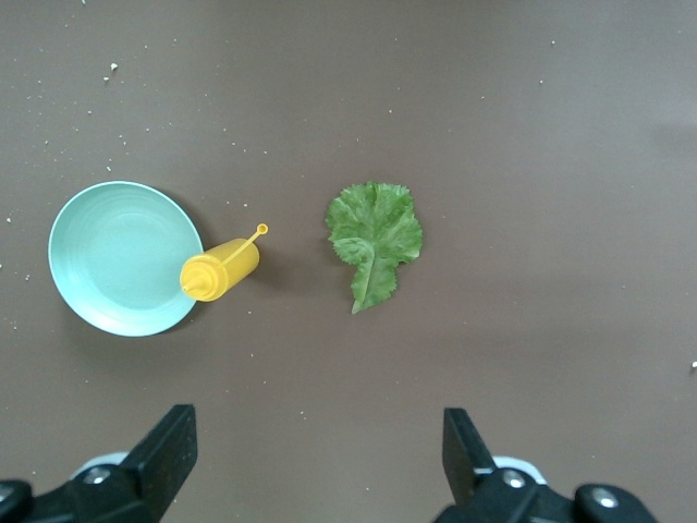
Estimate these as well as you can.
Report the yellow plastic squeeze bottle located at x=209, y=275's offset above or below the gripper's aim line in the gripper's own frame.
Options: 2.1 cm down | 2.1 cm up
2.1 cm up
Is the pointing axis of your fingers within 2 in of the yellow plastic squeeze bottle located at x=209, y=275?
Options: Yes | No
No
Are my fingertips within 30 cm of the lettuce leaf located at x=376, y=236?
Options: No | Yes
No
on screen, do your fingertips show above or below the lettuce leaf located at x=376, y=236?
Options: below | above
below
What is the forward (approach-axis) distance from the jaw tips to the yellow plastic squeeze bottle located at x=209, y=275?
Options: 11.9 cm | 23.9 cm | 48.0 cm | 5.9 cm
23.9 cm
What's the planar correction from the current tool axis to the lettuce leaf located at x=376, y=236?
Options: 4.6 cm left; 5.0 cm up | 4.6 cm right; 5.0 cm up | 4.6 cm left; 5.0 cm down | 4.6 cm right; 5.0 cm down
4.6 cm right; 5.0 cm up
